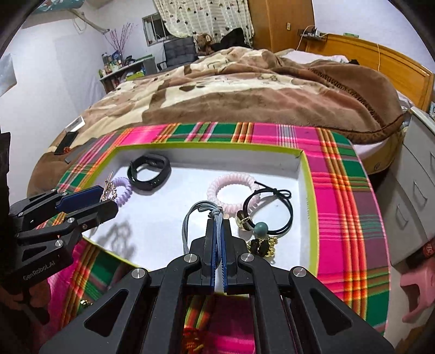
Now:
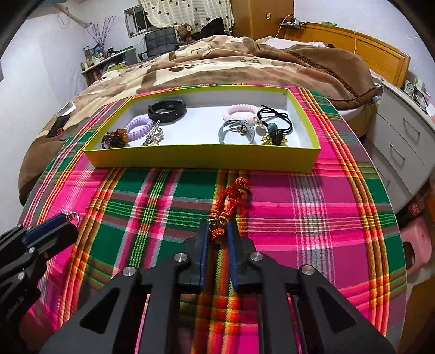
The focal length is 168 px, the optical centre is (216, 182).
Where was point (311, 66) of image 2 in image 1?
[335, 86]
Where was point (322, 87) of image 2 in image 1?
[345, 115]
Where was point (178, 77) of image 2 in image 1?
[187, 99]
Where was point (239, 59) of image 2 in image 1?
[256, 76]
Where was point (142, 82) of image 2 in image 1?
[150, 101]
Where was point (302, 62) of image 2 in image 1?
[325, 81]
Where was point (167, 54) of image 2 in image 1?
[182, 68]
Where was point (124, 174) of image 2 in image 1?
[99, 255]
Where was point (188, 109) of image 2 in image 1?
[173, 170]
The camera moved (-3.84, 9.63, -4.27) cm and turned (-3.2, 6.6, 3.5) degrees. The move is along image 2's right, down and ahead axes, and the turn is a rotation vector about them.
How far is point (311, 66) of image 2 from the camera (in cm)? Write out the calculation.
In image 1: (335, 86)
Lens distortion: too large to triangulate
Estimated depth ≈ 58.9 cm
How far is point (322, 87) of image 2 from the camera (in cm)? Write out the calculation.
In image 1: (345, 115)
Lens distortion: too large to triangulate
Estimated depth ≈ 46.0 cm
